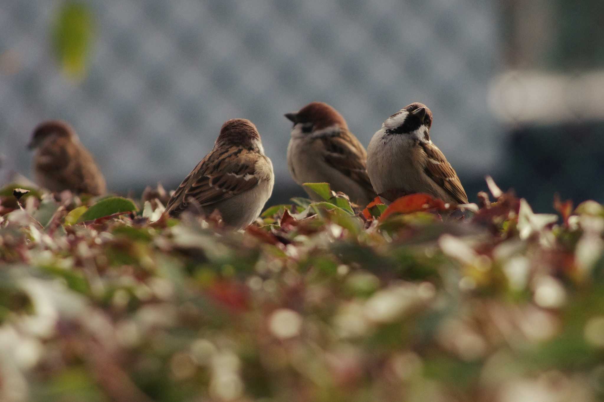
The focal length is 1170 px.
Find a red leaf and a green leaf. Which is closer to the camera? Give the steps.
Red leaf: pixel (413, 204), depth ≈ 66.7 cm
Green leaf: pixel (107, 208), depth ≈ 77.7 cm
Compare the depths: 66.7 < 77.7
Closer to the camera: red leaf
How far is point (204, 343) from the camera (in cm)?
53.4
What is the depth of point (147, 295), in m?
0.573
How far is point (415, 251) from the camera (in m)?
0.590
